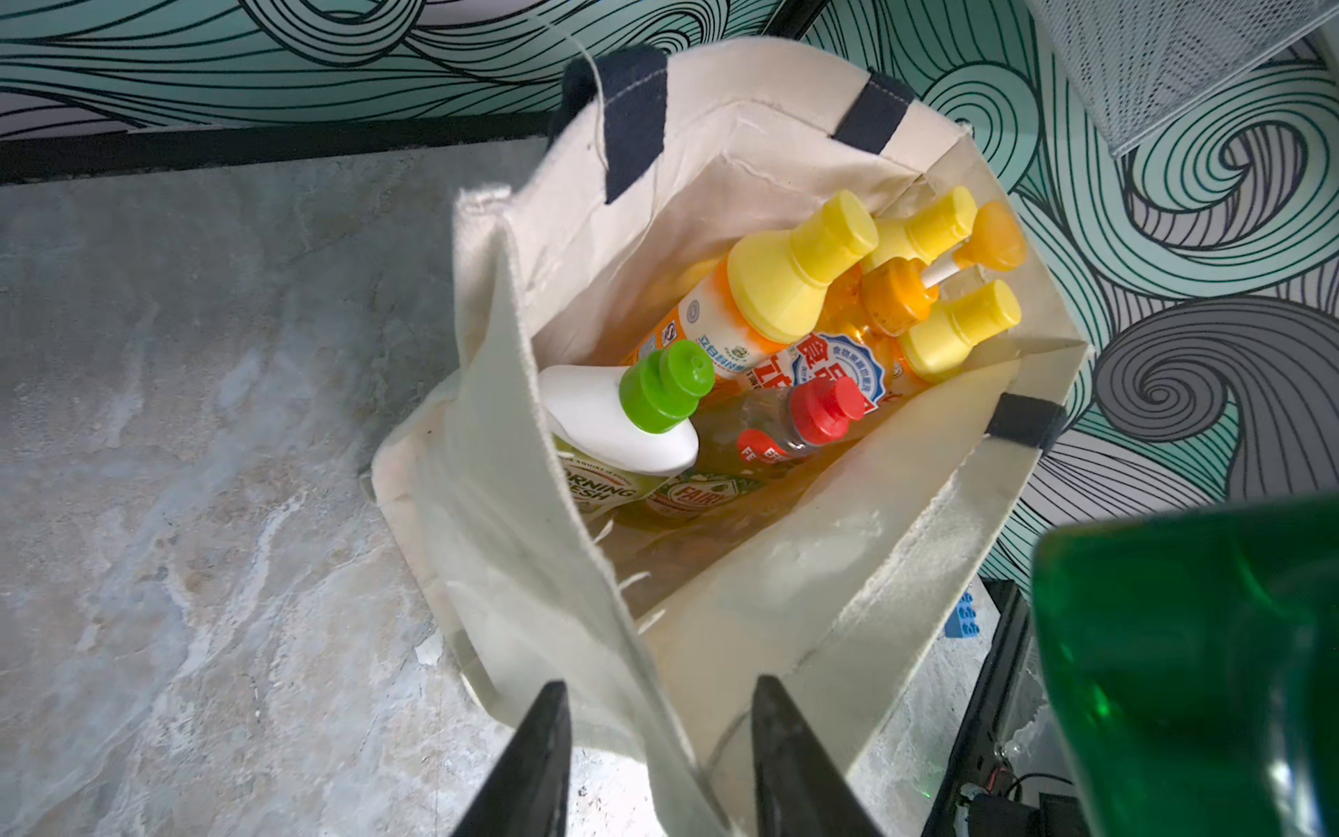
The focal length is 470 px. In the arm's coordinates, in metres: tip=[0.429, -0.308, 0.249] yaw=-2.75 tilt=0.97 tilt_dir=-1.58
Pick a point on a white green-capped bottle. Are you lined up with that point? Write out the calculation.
White green-capped bottle: at (615, 428)
Spot straight below the gripper: (467, 656)
Gap right in the image ≈ 0.029 m
Gap up in the image ≈ 0.095 m
Image right, in the arm's axes = (cos(yaw), sin(yaw)) = (cos(-2.75), sin(-2.75)) = (-0.924, -0.382)
Image up, in the arm's axes = (-sin(yaw), cos(yaw)) = (0.382, -0.924)
Move = gap right · image right + gap up · image up = 0.029 · (-0.924, -0.382) + 0.095 · (0.382, -0.924) = (0.009, -0.099) m
Goal = tip + move = (0.429, -0.308) + (0.009, -0.099) = (0.438, -0.407) m
Length of the move = √(0.009² + (-0.099)²) = 0.099 m
Lined up (within 0.02 m)? 0.099 ≥ 0.02, so no
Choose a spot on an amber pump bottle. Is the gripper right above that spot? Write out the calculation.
Amber pump bottle: at (840, 363)
Spot straight below the gripper: (467, 656)
Gap right in the image ≈ 0.136 m
Gap up in the image ≈ 0.134 m
Image right, in the arm's axes = (cos(yaw), sin(yaw)) = (cos(-2.75), sin(-2.75)) = (-0.924, -0.382)
Image up, in the arm's axes = (-sin(yaw), cos(yaw)) = (0.382, -0.924)
Move = gap right · image right + gap up · image up = 0.136 · (-0.924, -0.382) + 0.134 · (0.382, -0.924) = (-0.074, -0.176) m
Goal = tip + move = (0.429, -0.308) + (-0.074, -0.176) = (0.355, -0.484) m
Length of the move = √((-0.074)² + (-0.176)²) = 0.191 m
Lined up (within 0.02 m)? 0.191 ≥ 0.02, so no
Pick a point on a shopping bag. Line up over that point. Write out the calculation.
Shopping bag: at (834, 551)
Spot straight below the gripper: (467, 656)
Gap right in the image ≈ 0.104 m
Gap up in the image ≈ 0.039 m
Image right, in the arm's axes = (cos(yaw), sin(yaw)) = (cos(-2.75), sin(-2.75)) = (-0.924, -0.382)
Image up, in the arm's axes = (-sin(yaw), cos(yaw)) = (0.382, -0.924)
Move = gap right · image right + gap up · image up = 0.104 · (-0.924, -0.382) + 0.039 · (0.382, -0.924) = (-0.081, -0.076) m
Goal = tip + move = (0.429, -0.308) + (-0.081, -0.076) = (0.348, -0.384) m
Length of the move = √((-0.081)² + (-0.076)²) = 0.111 m
Lined up before the move (within 0.02 m)? 0.111 ≥ 0.02, so no
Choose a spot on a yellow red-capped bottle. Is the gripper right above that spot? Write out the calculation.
Yellow red-capped bottle: at (797, 428)
Spot straight below the gripper: (467, 656)
Gap right in the image ≈ 0.113 m
Gap up in the image ≈ 0.099 m
Image right, in the arm's axes = (cos(yaw), sin(yaw)) = (cos(-2.75), sin(-2.75)) = (-0.924, -0.382)
Image up, in the arm's axes = (-sin(yaw), cos(yaw)) = (0.382, -0.924)
Move = gap right · image right + gap up · image up = 0.113 · (-0.924, -0.382) + 0.099 · (0.382, -0.924) = (-0.067, -0.135) m
Goal = tip + move = (0.429, -0.308) + (-0.067, -0.135) = (0.362, -0.443) m
Length of the move = √((-0.067)² + (-0.135)²) = 0.151 m
Lined up (within 0.02 m)? 0.151 ≥ 0.02, so no
